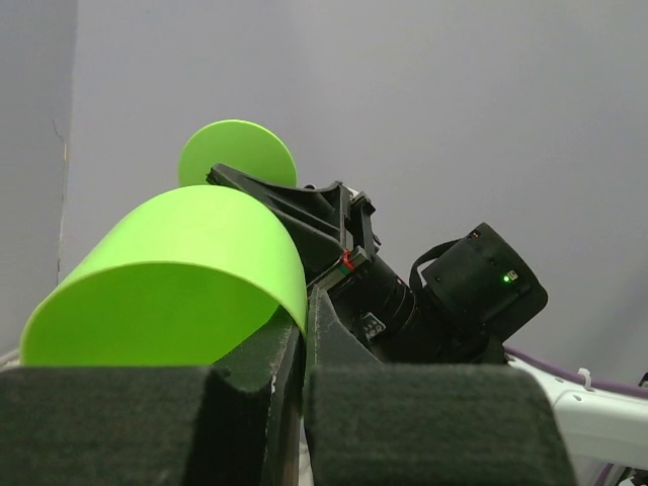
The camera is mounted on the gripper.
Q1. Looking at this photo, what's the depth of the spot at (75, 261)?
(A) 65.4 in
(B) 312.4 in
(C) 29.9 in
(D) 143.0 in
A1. C

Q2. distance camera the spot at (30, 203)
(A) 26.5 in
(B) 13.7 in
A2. A

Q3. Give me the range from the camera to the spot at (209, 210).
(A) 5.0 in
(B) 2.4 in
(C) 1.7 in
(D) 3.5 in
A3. A

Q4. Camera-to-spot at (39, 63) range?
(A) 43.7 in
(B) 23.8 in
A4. B

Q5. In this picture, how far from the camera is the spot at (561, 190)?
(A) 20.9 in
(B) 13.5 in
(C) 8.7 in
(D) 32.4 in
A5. A

